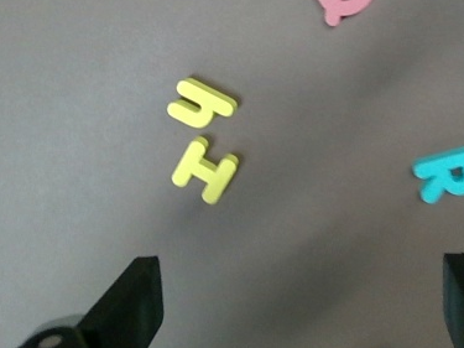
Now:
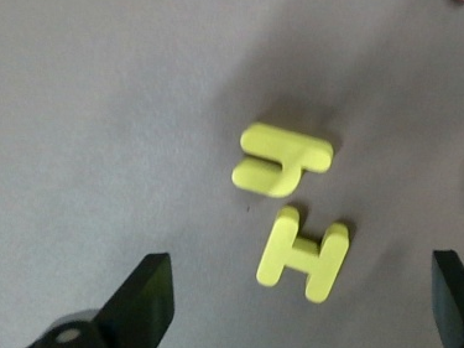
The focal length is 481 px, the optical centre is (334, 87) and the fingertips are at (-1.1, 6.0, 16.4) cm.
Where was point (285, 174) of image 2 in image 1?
[202, 113]
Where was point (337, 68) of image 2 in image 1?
[248, 54]
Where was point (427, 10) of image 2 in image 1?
[309, 28]
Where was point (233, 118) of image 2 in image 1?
[176, 71]
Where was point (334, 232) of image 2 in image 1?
[228, 158]
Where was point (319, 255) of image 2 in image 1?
[215, 172]
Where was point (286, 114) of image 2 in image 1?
[209, 76]
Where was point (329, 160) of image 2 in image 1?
[233, 110]
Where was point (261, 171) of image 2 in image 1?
[187, 109]
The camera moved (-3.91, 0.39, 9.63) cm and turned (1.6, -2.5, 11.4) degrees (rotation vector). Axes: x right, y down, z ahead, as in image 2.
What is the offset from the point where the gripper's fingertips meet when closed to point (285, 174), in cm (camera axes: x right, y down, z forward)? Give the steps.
In image 1: (202, 113)
Lens distortion: small
Without the rotation = (202, 113) rotated by (-1.6, 2.5, -11.4) degrees = (233, 149)
Disparity in x = 233 - 285 = -52 px
Pixels from centre = 233 - 334 = -101 px
Depth = (focal length * move right - pixels from centre * move ahead) / disparity = (481 * (-3.91) - (-101) * 9.63) / (-52) = (-1880.71 - (-972.63)) / (-52) = -908.08 / (-52) = 17.5 cm
Right of the camera = (x - centre x) * depth / focal length = (285 - 334) * 17.5 / 481 = -1.8 cm
Down from the camera = (y - centre y) * depth / focal length = (174 - 87) * 17.5 / 481 = 3.2 cm
From the fingertips = (right, down, depth) - fingertips = (-1.8, 3.2, 17.5) - (-1.1, 6.0, 16.4) = (-0.7, -2.8, 1.1) cm
If I closed now, would that point be between the fingertips? no
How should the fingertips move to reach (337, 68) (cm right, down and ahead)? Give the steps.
In image 1: (248, 54)
Lens distortion: small
Without the rotation = (248, 54) rotated by (-1.6, 2.5, -11.4) degrees = (266, 83)
Disparity in x = 266 - 337 = -71 px
Pixels from centre = 266 - 334 = -68 px
Depth = (focal length * move right - pixels from centre * move ahead) / disparity = (481 * (-3.91) - (-68) * 9.63) / (-71) = (-1880.71 - (-654.84)) / (-71) = -1225.87 / (-71) = 17.3 cm
Right of the camera = (x - centre x) * depth / focal length = (337 - 334) * 17.3 / 481 = 0.1 cm
Down from the camera = (y - centre y) * depth / focal length = (68 - 87) * 17.3 / 481 = -0.7 cm
From the fingertips = (right, down, depth) - fingertips = (0.1, -0.7, 17.3) - (-1.1, 6.0, 16.4) = (1.2, -6.7, 0.9) cm
If I closed now, would that point be between the fingertips? no
